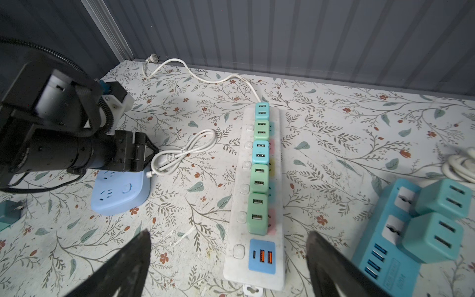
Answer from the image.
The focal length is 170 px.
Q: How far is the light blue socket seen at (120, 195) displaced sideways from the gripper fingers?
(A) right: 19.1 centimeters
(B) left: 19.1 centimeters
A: B
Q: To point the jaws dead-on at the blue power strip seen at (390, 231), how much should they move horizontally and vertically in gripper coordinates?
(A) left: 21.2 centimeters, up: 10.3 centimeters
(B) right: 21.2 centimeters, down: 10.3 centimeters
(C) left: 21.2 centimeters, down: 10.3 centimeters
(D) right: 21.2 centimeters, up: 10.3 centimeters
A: B
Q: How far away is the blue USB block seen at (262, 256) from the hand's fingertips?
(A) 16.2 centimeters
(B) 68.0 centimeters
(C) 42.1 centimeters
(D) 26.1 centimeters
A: A
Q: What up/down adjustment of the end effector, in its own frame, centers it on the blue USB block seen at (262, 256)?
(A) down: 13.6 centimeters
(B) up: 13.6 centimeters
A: A
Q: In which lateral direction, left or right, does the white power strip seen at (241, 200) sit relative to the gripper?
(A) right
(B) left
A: A
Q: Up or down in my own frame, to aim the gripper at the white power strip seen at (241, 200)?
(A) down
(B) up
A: A
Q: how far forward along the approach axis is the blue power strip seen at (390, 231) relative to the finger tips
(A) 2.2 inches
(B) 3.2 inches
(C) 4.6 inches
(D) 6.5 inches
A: B
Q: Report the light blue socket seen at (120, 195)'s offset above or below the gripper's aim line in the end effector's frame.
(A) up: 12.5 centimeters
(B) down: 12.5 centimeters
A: B
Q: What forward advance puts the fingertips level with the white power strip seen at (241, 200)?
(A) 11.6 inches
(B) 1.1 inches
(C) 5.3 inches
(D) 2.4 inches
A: C
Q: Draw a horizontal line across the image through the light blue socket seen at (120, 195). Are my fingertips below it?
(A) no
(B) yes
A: B
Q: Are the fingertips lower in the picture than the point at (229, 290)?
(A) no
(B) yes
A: A
